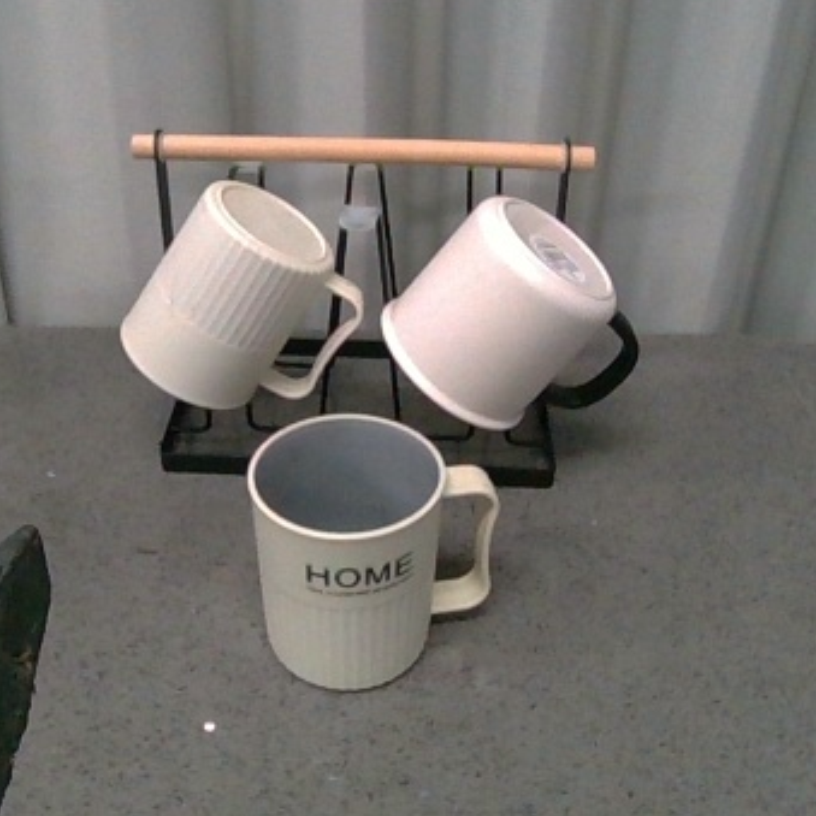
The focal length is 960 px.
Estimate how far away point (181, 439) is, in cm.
57.8
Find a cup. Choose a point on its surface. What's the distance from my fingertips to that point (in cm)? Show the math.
Where the fingertips would meet: pixel (420, 551), depth ≈ 10.0 cm
Cup: pixel (347, 487), depth ≈ 45.9 cm
Forward = object depth - fingertip depth = 45.9 - 10.0 = 35.9 cm
Right of the fingertips ≈ -0.7 cm
Down from the fingertips ≈ 5.0 cm
Distance = sqrt(forward^2 + right^2 + down^2) = sqrt(35.9^2 + (-0.7)^2 + 5.0^2) = 36.3 cm
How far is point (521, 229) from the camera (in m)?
0.47
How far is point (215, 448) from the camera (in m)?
0.57
